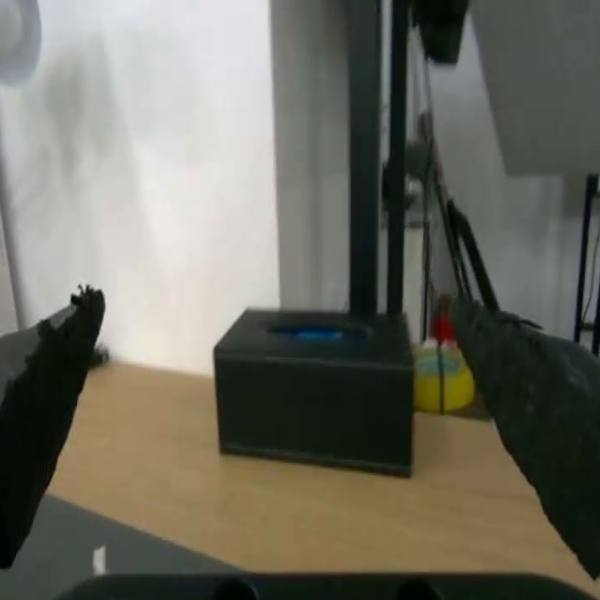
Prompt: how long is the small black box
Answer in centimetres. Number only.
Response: 19.9

